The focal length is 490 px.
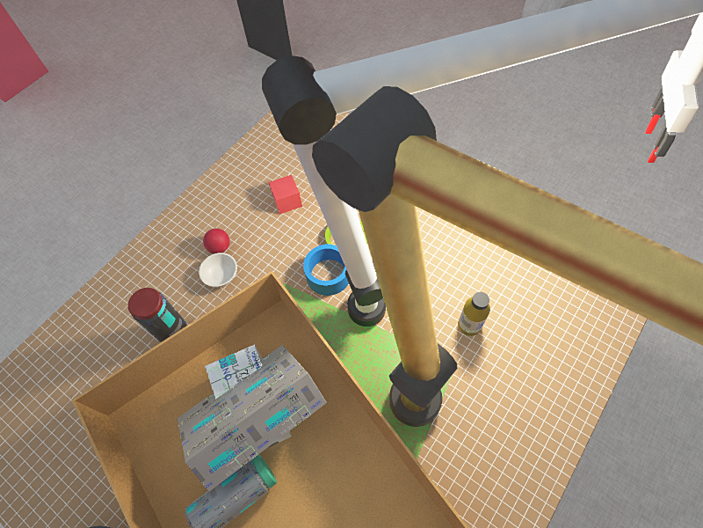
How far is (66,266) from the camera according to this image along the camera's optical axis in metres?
2.160

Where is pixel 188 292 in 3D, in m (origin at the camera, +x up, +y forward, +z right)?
(-0.061, 1.055, -0.348)

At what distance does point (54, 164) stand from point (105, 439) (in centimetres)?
206.9

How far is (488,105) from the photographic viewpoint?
8.271 ft

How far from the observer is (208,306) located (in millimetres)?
1037

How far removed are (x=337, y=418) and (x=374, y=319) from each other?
0.653 feet

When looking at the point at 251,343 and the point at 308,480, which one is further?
the point at 251,343

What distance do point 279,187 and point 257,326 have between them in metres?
0.316

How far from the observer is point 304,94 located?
46.4 centimetres

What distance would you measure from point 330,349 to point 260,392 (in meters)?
0.136

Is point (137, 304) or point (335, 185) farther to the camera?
point (137, 304)

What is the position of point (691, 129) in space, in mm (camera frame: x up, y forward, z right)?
(647, 2388, 1640)

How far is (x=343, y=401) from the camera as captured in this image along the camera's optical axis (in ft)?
3.040

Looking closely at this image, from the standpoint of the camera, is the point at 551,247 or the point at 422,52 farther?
the point at 422,52

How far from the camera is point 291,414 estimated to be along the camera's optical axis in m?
0.799

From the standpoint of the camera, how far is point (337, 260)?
3.528ft

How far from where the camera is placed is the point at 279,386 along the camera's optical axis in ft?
2.641
